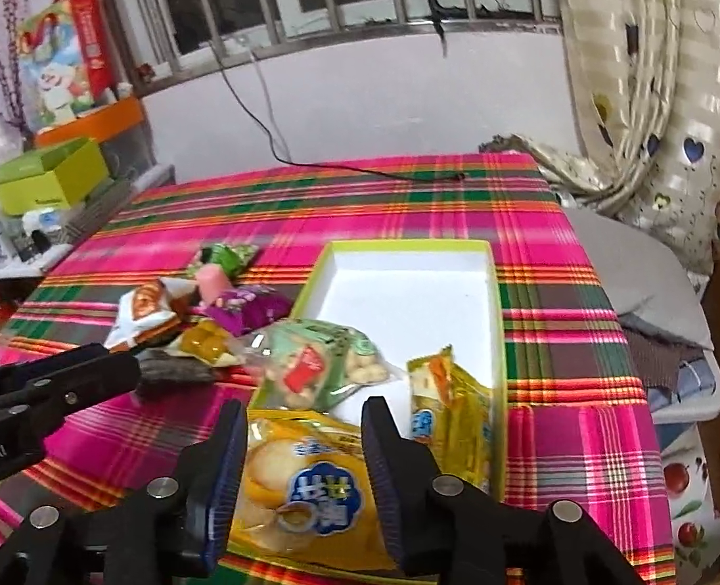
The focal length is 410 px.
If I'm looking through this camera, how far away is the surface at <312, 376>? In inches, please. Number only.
8.9

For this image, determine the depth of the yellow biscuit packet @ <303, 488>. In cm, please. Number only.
17.1

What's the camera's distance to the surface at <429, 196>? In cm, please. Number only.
51.6

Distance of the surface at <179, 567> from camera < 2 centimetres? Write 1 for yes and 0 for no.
0

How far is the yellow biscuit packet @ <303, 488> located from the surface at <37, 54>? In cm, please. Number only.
109.6

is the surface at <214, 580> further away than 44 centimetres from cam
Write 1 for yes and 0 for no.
0

